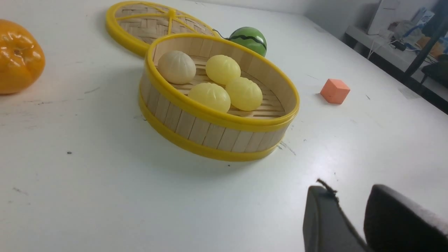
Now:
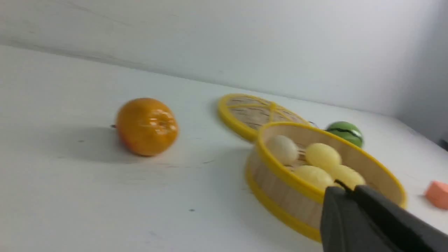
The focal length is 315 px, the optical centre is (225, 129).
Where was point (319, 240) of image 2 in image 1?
[214, 158]
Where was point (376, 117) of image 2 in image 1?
[285, 17]
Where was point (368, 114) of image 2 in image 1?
[277, 14]
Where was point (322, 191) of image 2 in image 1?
[215, 111]
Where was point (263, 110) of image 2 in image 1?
[161, 20]
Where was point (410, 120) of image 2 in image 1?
[318, 17]
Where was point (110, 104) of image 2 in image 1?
out of view
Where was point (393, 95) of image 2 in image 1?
out of view
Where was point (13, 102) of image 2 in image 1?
out of view
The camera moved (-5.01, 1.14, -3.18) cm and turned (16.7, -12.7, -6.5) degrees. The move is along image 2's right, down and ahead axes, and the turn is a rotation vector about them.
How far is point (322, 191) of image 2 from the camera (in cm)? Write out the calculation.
In image 1: (215, 111)
Lens distortion: small
Without the rotation = (215, 111) rotated by (-16.7, 12.7, 6.5) degrees = (283, 208)
Shift in x = 283 - 322 = -39 px
Pixels from centre = 283 - 225 = 58 px
Depth = (focal length · move right - pixels from centre · move ahead) / shift = (315 · (-5.01) - 58 · (-3.18)) / (-39) = (-1578.15 - (-184.44)) / (-39) = -1393.71 / (-39) = 35.7 cm
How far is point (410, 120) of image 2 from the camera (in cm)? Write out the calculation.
In image 1: (318, 17)
Lens distortion: small
Without the rotation = (318, 17) rotated by (-16.7, 12.7, 6.5) degrees = (401, 123)
Shift in x = 401 - 410 = -9 px, too small to triangulate
Estimated depth ≈ 113.6 cm
